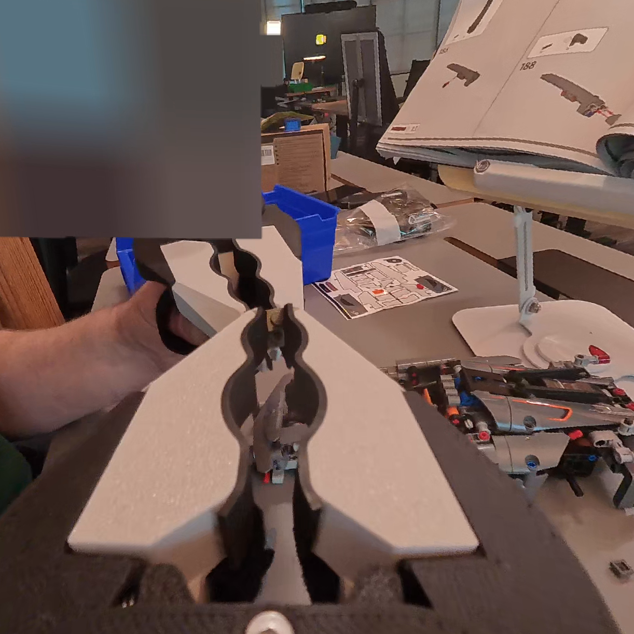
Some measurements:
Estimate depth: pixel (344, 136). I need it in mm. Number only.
4230

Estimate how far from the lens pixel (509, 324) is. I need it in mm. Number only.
492

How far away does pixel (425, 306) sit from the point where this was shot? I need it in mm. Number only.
546

